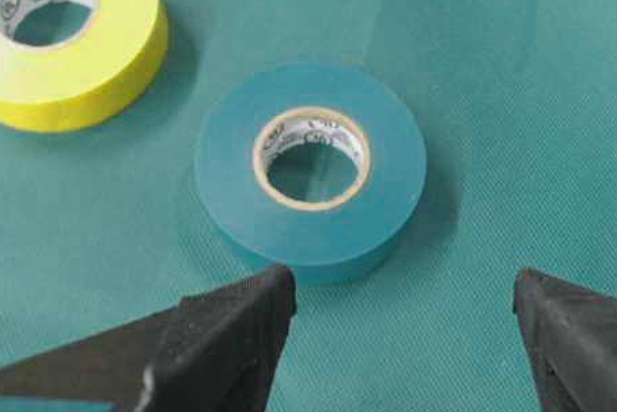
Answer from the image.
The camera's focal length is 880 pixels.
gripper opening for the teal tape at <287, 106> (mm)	71
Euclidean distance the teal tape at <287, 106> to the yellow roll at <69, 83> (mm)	68
